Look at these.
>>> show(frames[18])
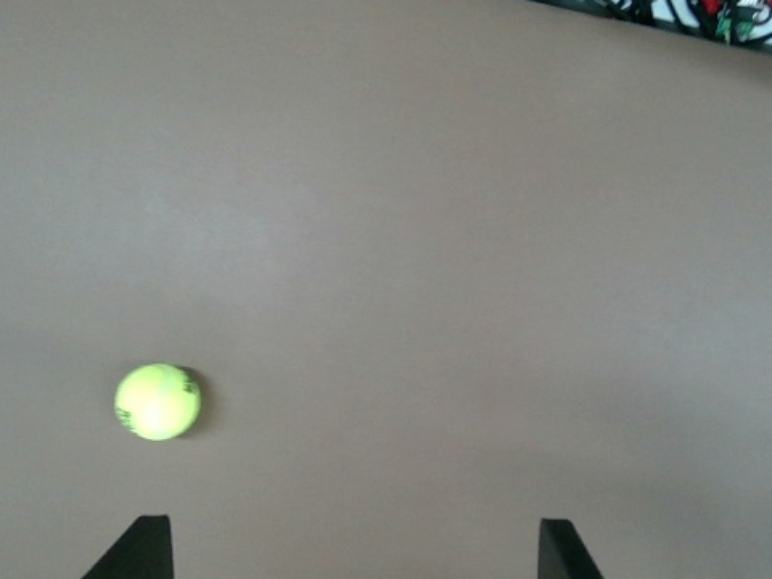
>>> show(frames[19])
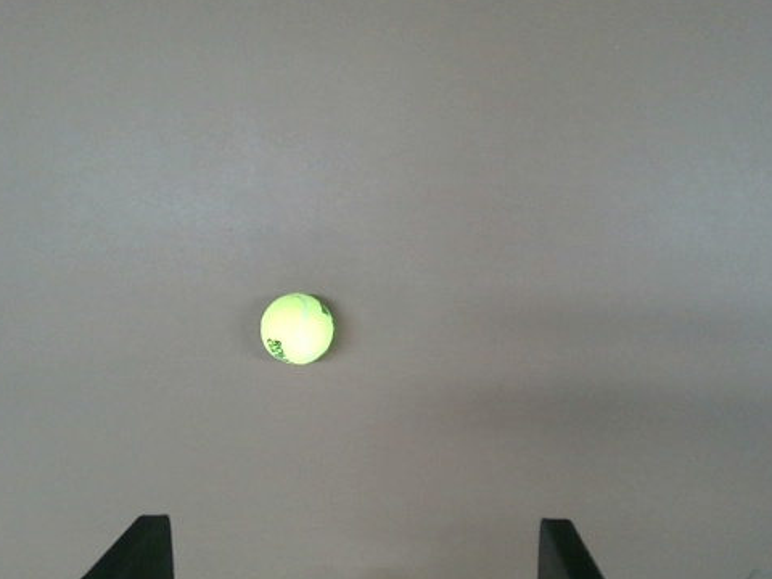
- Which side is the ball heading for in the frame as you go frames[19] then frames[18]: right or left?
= left
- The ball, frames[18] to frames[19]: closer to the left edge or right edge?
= right edge
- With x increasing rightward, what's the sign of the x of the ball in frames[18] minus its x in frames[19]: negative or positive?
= negative
